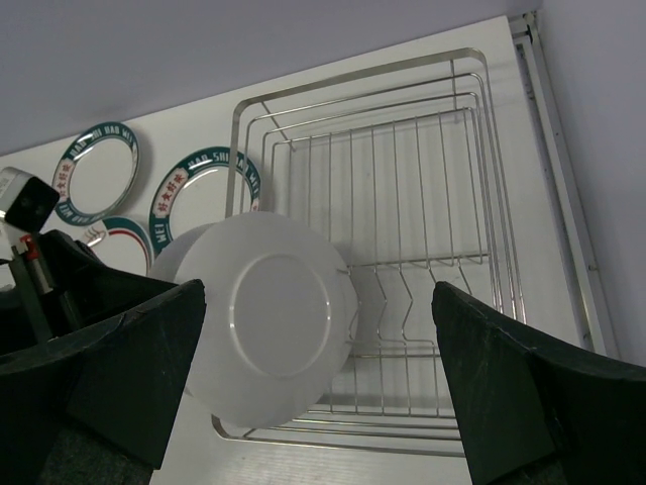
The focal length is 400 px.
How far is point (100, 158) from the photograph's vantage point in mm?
722

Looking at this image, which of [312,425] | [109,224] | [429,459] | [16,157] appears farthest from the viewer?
[16,157]

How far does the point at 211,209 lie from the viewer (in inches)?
23.91

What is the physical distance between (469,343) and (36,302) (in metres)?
0.278

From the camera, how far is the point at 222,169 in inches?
24.36

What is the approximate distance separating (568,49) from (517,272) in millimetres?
266

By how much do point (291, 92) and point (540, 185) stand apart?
0.322 meters

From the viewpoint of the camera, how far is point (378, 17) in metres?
0.544

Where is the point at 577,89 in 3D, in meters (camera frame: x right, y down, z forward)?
(0.279, -0.171, 0.444)

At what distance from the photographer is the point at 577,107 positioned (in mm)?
449

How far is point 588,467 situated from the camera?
63 mm

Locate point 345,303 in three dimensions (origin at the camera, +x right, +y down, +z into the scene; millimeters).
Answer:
(15, 64, 404)

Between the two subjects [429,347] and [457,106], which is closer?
[429,347]

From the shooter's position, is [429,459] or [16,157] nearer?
[429,459]

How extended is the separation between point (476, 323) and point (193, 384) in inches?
10.55

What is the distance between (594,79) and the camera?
40.4 centimetres

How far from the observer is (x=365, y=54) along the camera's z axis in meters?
0.598
